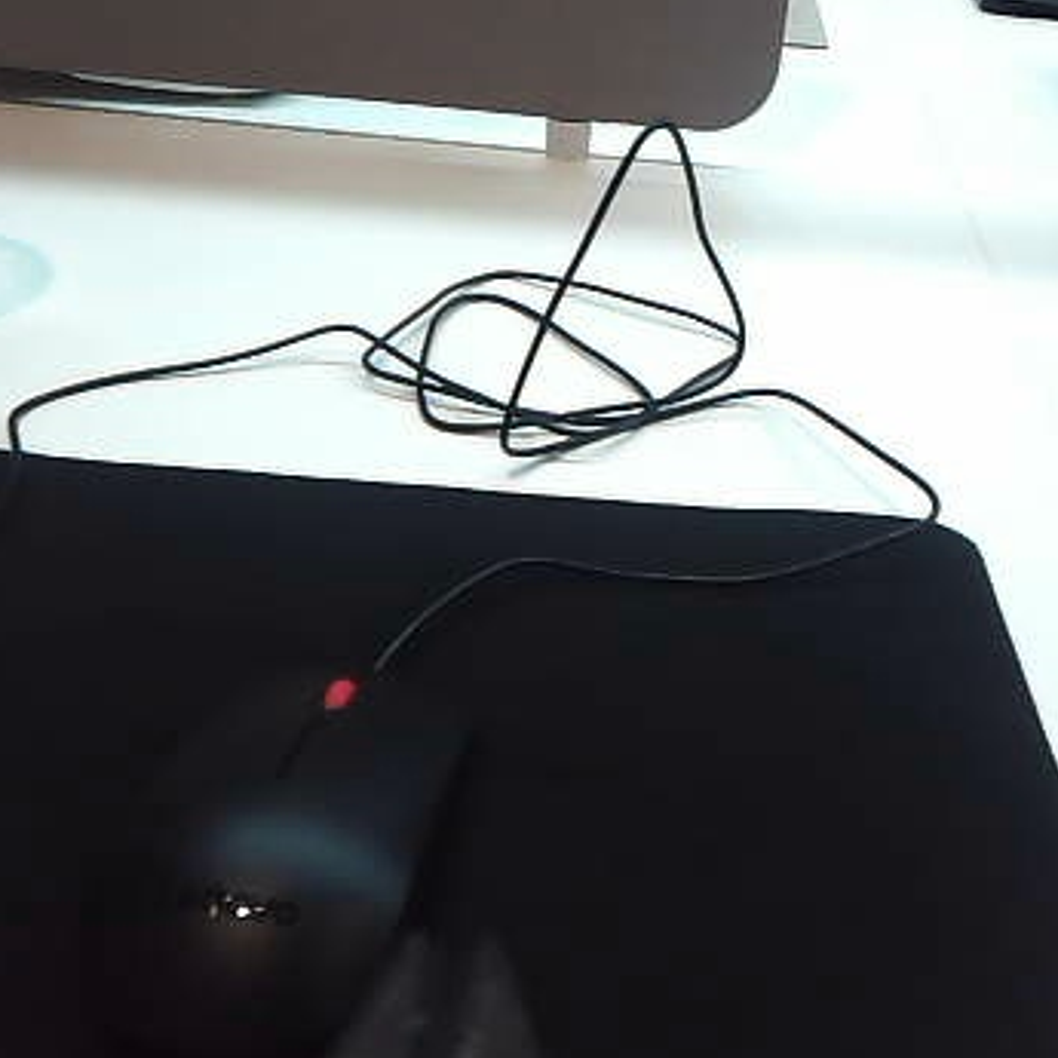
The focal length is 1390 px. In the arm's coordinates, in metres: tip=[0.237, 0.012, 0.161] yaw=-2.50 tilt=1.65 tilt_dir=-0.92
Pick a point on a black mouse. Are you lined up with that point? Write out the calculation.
Black mouse: pixel (280, 860)
Going straight down, the gripper lands: below the image
Gap right in the image ≈ -0.043 m
Gap up in the image ≈ 0.131 m
Image right, in the arm's axes = (cos(yaw), sin(yaw)) = (cos(-2.50), sin(-2.50)) = (-0.801, -0.598)
Image up, in the arm's axes = (-sin(yaw), cos(yaw)) = (0.598, -0.801)
Move = gap right · image right + gap up · image up = -0.043 · (-0.801, -0.598) + 0.131 · (0.598, -0.801) = (0.113, -0.079) m
New position = tip + move = (0.237, 0.012) + (0.113, -0.079) = (0.350, -0.067) m
Length of the move = √(0.113² + (-0.079)²) = 0.138 m
Lined up (within 0.02 m)? 0.138 ≥ 0.02, so no
